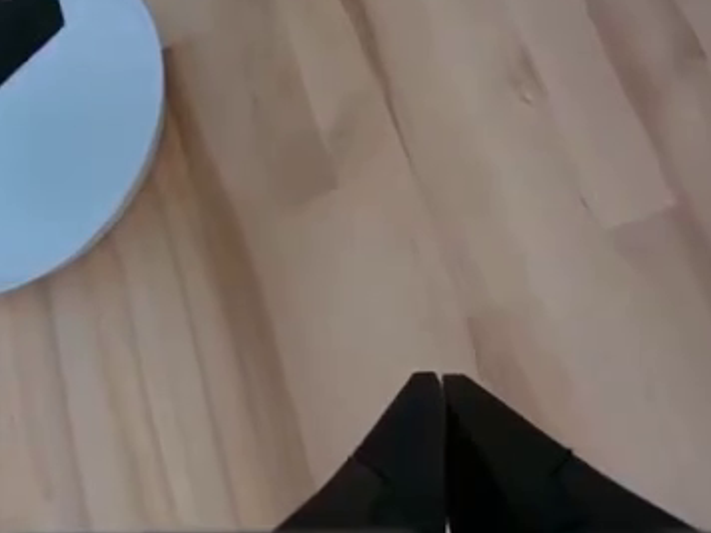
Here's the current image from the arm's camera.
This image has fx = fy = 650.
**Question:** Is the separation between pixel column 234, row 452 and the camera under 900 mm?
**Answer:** Yes.

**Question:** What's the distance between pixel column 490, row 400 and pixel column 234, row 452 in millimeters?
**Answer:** 317 mm.

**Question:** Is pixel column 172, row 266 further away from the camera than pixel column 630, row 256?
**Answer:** Yes.

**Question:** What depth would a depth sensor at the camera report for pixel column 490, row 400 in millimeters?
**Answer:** 93 mm.

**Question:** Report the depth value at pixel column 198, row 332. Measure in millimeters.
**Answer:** 409 mm.

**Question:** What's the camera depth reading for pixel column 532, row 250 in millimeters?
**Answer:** 372 mm.

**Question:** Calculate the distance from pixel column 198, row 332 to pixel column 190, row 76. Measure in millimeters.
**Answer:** 182 mm.

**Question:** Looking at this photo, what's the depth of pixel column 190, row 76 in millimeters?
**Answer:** 462 mm.

